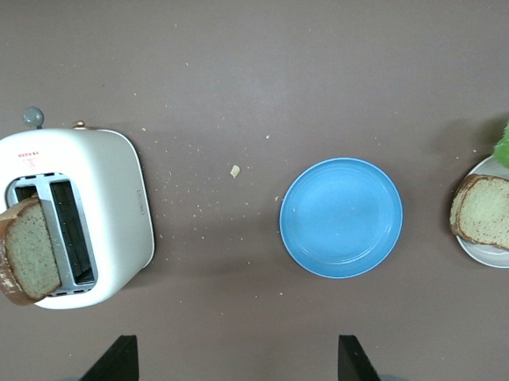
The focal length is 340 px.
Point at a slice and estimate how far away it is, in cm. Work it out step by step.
Position in the image: (18, 250)
Edges: (8, 209), (32, 303)
Size in the image = sqrt((32 - 8)**2 + (303 - 209)**2) = 97 px
Real size ~ 10.4 cm
Distance = focal length * real size / size in the image = 340 * 10.4 / 97 = 36.5 cm
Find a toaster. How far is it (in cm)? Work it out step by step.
Position in the image: (83, 172)
Edges: (53, 129), (96, 302)
Size in the image = sqrt((96 - 53)**2 + (302 - 129)**2) = 178 px
Real size ~ 21.3 cm
Distance = focal length * real size / size in the image = 340 * 21.3 / 178 = 40.7 cm
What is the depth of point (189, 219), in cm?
56.7
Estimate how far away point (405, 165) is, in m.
0.554
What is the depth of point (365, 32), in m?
0.513
